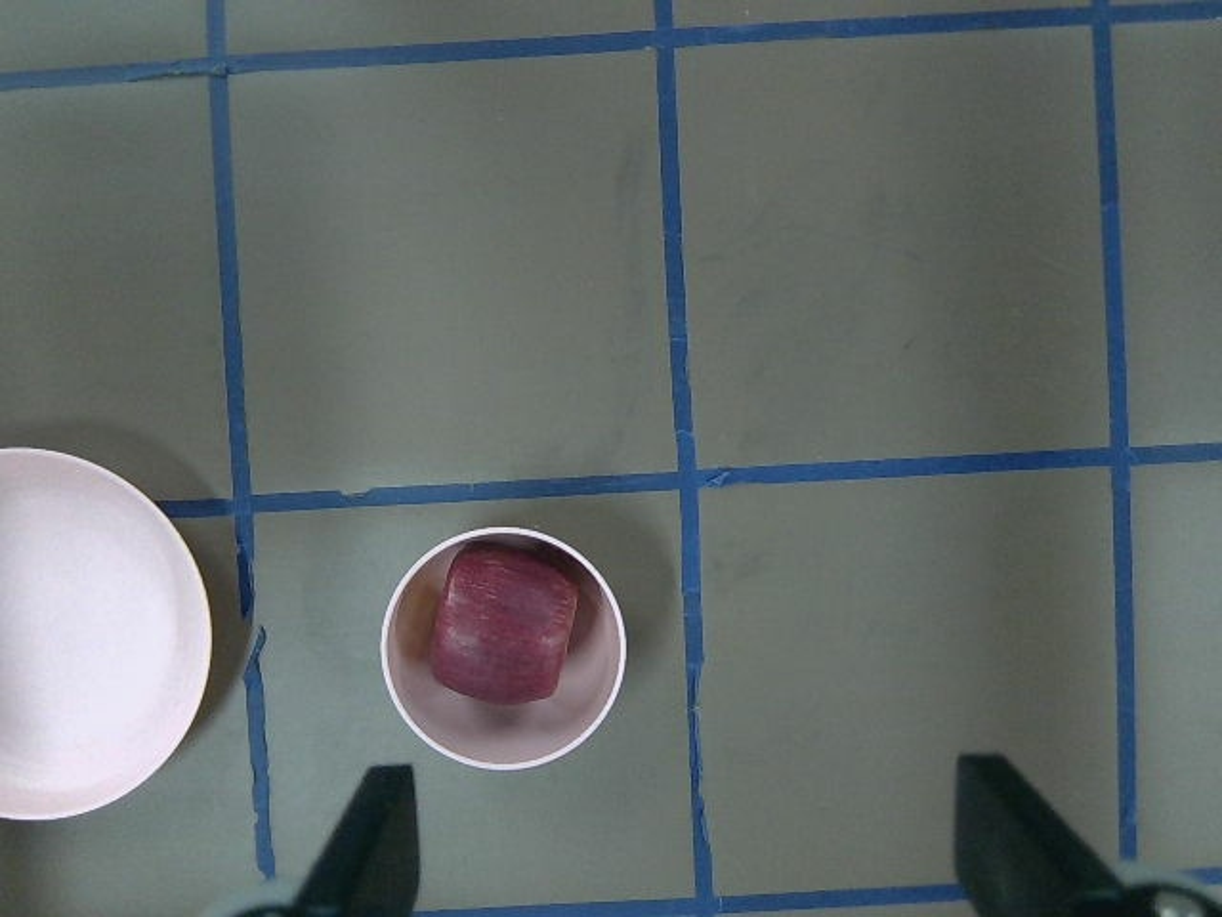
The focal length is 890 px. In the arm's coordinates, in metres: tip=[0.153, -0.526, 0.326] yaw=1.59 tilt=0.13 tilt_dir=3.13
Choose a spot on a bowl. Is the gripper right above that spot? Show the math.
Bowl: pixel (489, 736)
Where the gripper would land: (641, 581)
Offset right in the picture ≈ -0.081 m
Offset up in the picture ≈ -0.073 m
Picture right, in the arm's axes = (cos(yaw), sin(yaw)) = (cos(1.59), sin(1.59)) = (-0.019, 1.000)
Picture up, in the arm's axes = (-sin(yaw), cos(yaw)) = (-1.000, -0.019)
Move = offset right × picture right + offset up × picture up = -0.081 × (-0.019, 1.000) + (-0.073) × (-1.000, -0.019) = (0.075, -0.080) m
Goal = tip + move = (0.153, -0.526) + (0.075, -0.080) = (0.228, -0.606) m
Length of the move = √(0.075² + (-0.080)²) = 0.110 m
Lined up (within 0.02 m)? 0.110 ≥ 0.02, so no
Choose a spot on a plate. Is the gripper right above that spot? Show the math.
Plate: pixel (104, 602)
Where the gripper would land: (641, 581)
Offset right in the picture ≈ -0.295 m
Offset up in the picture ≈ -0.003 m
Picture right, in the arm's axes = (cos(yaw), sin(yaw)) = (cos(1.59), sin(1.59)) = (-0.019, 1.000)
Picture up, in the arm's axes = (-sin(yaw), cos(yaw)) = (-1.000, -0.019)
Move = offset right × picture right + offset up × picture up = -0.295 × (-0.019, 1.000) + (-0.003) × (-1.000, -0.019) = (0.009, -0.295) m
Goal = tip + move = (0.153, -0.526) + (0.009, -0.295) = (0.162, -0.821) m
Length of the move = √(0.009² + (-0.295)²) = 0.295 m
Lined up (within 0.02 m)? 0.295 ≥ 0.02, so no
